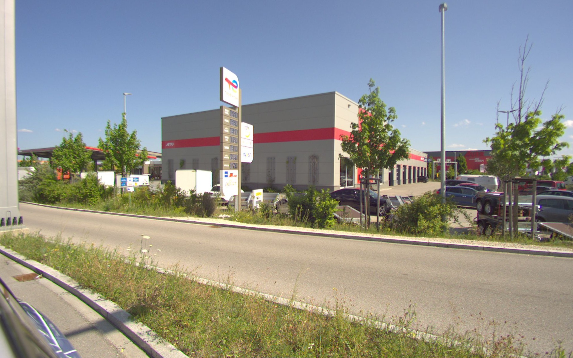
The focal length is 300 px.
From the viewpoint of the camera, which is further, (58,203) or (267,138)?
(267,138)

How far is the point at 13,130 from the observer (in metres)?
8.37

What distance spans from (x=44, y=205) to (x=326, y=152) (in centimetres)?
2126

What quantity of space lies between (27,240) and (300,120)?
23.1m

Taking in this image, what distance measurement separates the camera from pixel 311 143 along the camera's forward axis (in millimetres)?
27430

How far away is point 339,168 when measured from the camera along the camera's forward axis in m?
27.2

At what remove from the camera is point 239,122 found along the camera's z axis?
45.3 feet

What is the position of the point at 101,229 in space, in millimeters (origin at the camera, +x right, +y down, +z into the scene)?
(-6157, 1707, 10182)

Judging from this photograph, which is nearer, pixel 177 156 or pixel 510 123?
pixel 510 123

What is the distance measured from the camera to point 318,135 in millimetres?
26976

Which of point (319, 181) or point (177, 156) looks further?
point (177, 156)

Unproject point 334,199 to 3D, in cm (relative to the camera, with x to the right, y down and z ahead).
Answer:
(192, 75, 1079)

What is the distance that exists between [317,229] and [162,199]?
29.5ft

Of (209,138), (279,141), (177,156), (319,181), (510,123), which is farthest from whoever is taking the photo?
(177,156)

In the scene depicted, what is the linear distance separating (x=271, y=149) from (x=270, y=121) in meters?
2.68

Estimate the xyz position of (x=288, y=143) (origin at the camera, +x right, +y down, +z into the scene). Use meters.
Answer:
(0.62, -3.25, 28.80)

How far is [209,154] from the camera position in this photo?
115ft

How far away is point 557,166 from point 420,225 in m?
3.92

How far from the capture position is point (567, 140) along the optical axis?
794cm

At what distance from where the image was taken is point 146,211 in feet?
45.9

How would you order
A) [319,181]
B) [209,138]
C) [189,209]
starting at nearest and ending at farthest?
[189,209]
[319,181]
[209,138]

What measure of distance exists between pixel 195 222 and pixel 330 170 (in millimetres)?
17498

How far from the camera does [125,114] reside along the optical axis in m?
18.6
